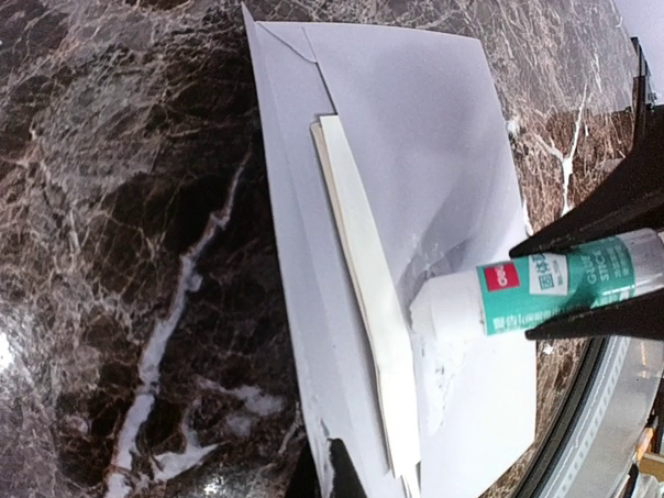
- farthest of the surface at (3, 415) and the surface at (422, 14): The surface at (422, 14)
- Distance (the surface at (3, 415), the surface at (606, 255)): 17.3 cm
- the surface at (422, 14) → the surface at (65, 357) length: 16.8 cm
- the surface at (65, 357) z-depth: 7.2 cm
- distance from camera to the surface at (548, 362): 19.1 cm
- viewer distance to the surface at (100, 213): 7.7 cm
